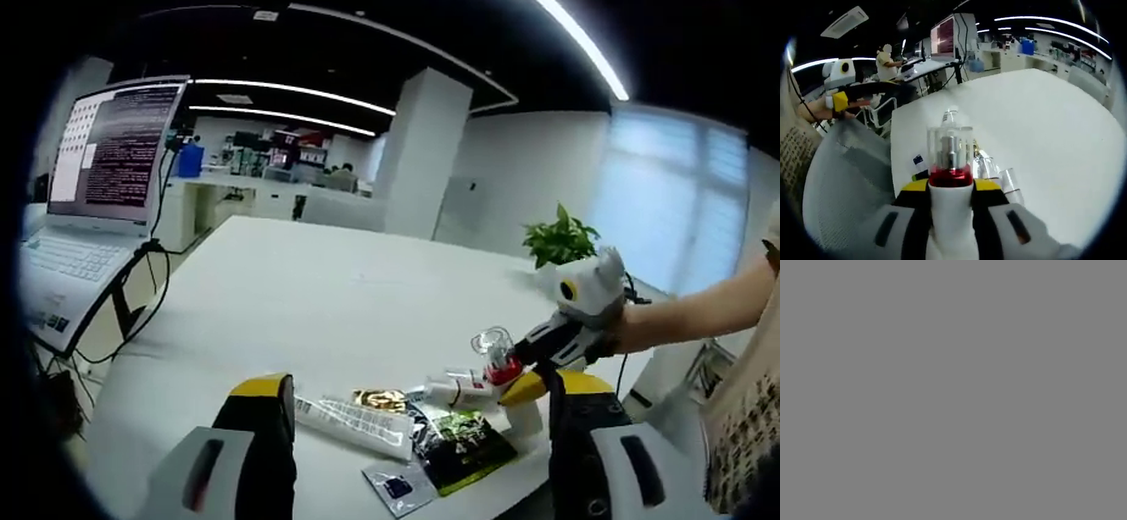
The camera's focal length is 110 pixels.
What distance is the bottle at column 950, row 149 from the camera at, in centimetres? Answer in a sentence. The bottle at column 950, row 149 is at a depth of 8.6 cm.
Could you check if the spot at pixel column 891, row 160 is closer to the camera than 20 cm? No
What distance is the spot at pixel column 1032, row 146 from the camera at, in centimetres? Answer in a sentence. The spot at pixel column 1032, row 146 is at a depth of 20.5 cm.
